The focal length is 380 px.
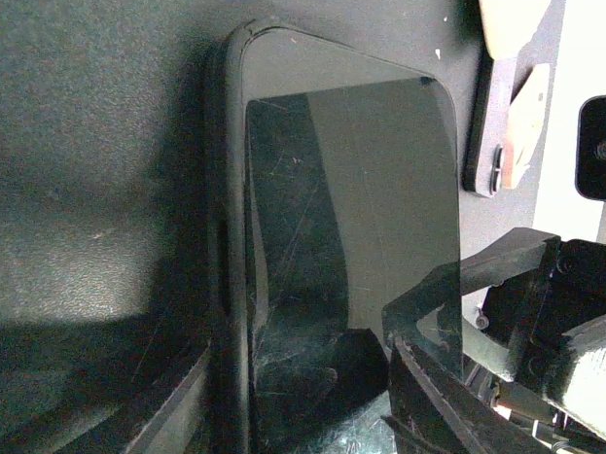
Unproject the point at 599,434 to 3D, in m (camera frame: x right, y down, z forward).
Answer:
(0.074, 0.052, 0.094)

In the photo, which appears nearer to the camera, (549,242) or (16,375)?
(16,375)

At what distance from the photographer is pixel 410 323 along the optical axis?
0.109m

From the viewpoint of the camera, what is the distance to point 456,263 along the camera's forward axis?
0.414 feet

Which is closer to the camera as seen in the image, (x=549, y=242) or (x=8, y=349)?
(x=8, y=349)

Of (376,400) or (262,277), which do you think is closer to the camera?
(262,277)

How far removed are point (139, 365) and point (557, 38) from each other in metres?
0.636

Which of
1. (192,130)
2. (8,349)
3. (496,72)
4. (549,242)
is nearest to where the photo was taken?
(8,349)

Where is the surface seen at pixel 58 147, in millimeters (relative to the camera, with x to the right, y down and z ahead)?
(-40, -13, 63)

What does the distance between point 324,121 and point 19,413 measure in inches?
3.19

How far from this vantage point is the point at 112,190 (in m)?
0.070

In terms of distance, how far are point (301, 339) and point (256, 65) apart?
0.059 metres

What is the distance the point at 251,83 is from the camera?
7.7 centimetres

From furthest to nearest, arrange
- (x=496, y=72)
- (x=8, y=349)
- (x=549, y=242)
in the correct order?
1. (x=496, y=72)
2. (x=549, y=242)
3. (x=8, y=349)

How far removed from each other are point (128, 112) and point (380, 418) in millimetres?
95

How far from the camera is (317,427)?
0.088 metres

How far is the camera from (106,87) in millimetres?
67

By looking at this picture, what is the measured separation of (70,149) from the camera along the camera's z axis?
0.064 m

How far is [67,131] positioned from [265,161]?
3.5 centimetres

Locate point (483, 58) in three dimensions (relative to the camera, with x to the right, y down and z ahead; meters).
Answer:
(0.116, -0.108, 0.243)

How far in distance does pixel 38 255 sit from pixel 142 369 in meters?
0.033

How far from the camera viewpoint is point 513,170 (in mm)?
343

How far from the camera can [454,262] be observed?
4.93 inches
